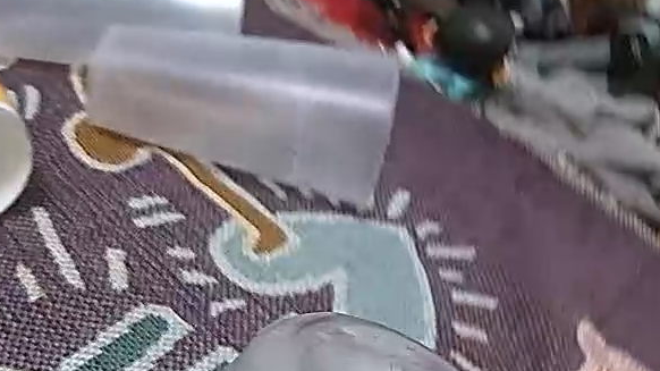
Width-wise, the cup at column 305, row 115 comes in at 6.7 centimeters.
The depth at the cup at column 305, row 115 is 33.2 centimeters.
